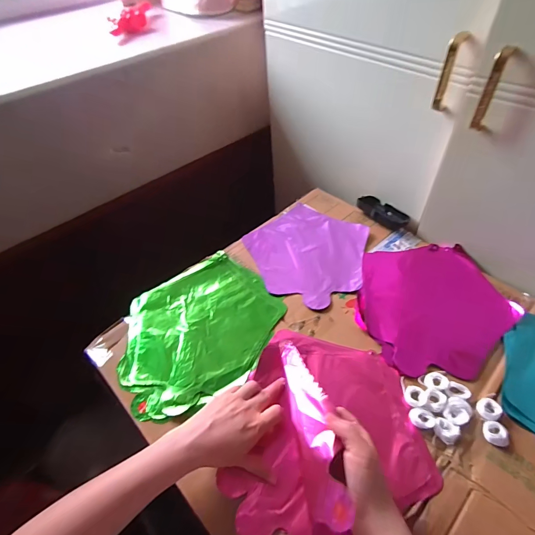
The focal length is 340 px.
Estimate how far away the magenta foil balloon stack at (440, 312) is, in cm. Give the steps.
Opposite edges: (360, 313), (520, 313)
True size across the line of sight ≈ 25.8 cm
Size in the image = 520 - 360 = 160 px
Depth = focal length * true size / size in the image = 340 * 25.8 / 160 = 54.8 cm
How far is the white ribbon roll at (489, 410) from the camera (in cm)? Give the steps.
Opposite edges: (475, 409), (502, 409)
True size across the line of sight ≈ 3.4 cm
Size in the image = 502 - 475 = 27 px
Depth = focal length * true size / size in the image = 340 * 3.4 / 27 = 42.8 cm
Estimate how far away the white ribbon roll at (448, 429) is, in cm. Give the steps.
Opposite edges: (434, 424), (459, 438)
True size across the line of sight ≈ 3.5 cm
Size in the image = sqrt((459 - 434)^2 + (438 - 424)^2) = 29 px
Depth = focal length * true size / size in the image = 340 * 3.5 / 29 = 41.0 cm
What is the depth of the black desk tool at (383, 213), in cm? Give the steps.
Opposite edges: (357, 199), (406, 227)
True size across the line of sight ≈ 11.7 cm
Size in the image = sqrt((406 - 357)^2 + (227 - 199)^2) = 56 px
Depth = focal length * true size / size in the image = 340 * 11.7 / 56 = 71.0 cm
